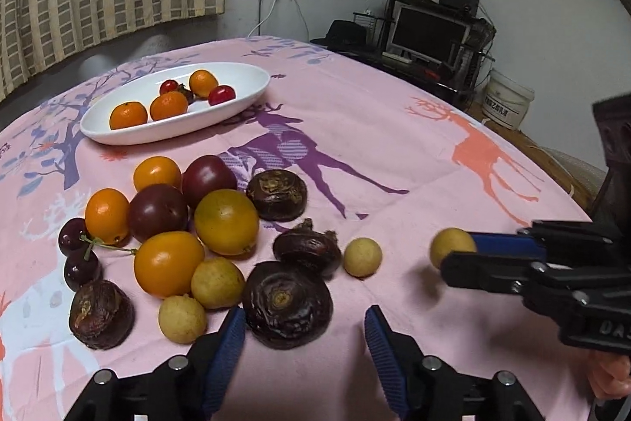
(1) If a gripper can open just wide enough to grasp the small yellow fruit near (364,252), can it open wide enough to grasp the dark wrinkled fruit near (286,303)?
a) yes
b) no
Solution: b
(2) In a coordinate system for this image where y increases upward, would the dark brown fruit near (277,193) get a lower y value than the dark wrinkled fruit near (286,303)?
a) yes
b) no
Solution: b
